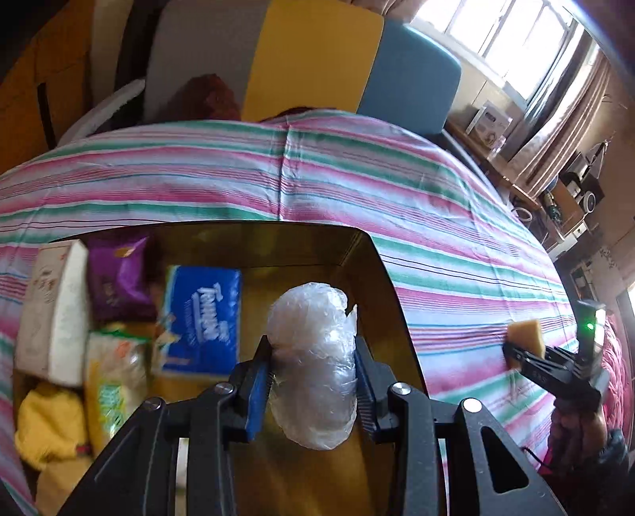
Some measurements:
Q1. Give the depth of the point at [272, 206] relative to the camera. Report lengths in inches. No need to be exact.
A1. 10

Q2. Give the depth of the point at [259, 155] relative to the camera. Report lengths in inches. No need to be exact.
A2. 12

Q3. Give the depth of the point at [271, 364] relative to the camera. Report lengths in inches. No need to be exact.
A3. 4

